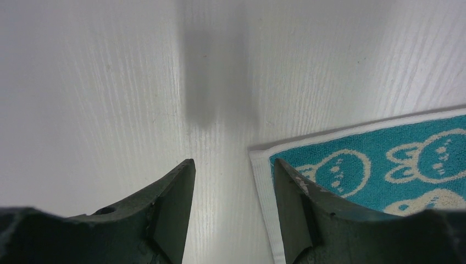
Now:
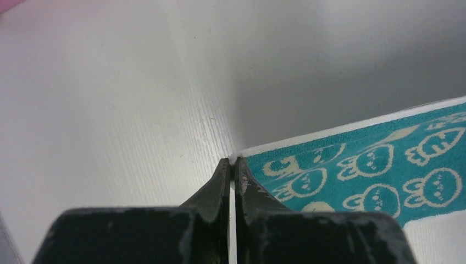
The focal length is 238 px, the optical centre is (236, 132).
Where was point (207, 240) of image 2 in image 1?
on the gripper
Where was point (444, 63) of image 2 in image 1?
out of view
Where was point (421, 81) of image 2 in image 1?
out of view
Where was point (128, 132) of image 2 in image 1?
[129, 113]
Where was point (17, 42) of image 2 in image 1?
out of view
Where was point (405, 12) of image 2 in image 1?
out of view
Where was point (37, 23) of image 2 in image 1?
out of view
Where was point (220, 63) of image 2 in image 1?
[314, 41]
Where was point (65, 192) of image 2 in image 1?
[17, 175]
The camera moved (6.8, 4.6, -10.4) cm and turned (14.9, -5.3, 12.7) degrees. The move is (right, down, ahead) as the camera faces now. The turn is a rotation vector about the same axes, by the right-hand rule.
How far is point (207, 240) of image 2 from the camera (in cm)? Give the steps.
Match in image 1: it moves with the camera, so can't triangulate
Depth by eye ≈ 4.7 cm
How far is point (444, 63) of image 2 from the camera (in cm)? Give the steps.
Match in image 1: out of view, so can't triangulate
Depth by eye ≈ 25.0 cm
